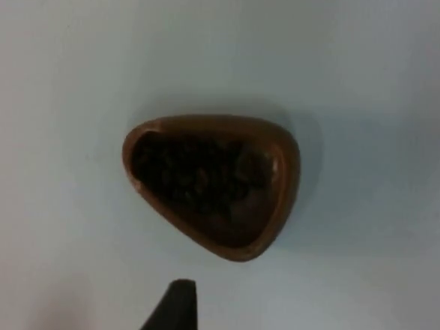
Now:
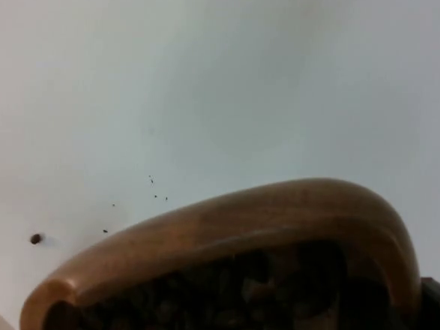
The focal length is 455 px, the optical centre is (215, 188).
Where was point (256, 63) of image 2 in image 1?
[204, 30]
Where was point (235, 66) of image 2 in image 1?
[178, 42]
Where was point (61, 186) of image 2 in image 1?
[8, 258]
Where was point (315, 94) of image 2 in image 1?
[294, 48]
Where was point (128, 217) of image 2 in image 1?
[101, 274]
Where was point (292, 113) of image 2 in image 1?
[271, 83]
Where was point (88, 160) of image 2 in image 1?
[30, 217]
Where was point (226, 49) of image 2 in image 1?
[160, 24]
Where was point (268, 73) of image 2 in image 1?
[224, 38]
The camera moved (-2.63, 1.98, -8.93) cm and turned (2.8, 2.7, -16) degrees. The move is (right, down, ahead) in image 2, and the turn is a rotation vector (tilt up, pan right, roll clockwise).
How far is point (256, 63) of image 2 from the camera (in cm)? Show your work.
In image 1: (204, 30)
Lens distortion: small
Without the rotation = (204, 30) rotated by (-2.8, -2.7, 16) degrees = (223, 54)
Disparity in x = 223 - 256 = -33 px
Pixels from centre = 223 - 215 = 8 px
Depth = (focal length × move right - pixels from centre × move ahead) / disparity = (455 × (-2.63) - 8 × (-8.93)) / (-33) = (-1196.65 - (-71.44)) / (-33) = -1125.21 / (-33) = 34.1 cm
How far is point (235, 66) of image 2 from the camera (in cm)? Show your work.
In image 1: (178, 42)
Lens distortion: small
Without the rotation = (178, 42) rotated by (-2.8, -2.7, 16) degrees = (196, 58)
Disparity in x = 196 - 235 = -39 px
Pixels from centre = 196 - 215 = -19 px
Depth = (focal length × move right - pixels from centre × move ahead) / disparity = (455 × (-2.63) - (-19) × (-8.93)) / (-39) = (-1196.65 - 169.67) / (-39) = -1366.32 / (-39) = 35.0 cm
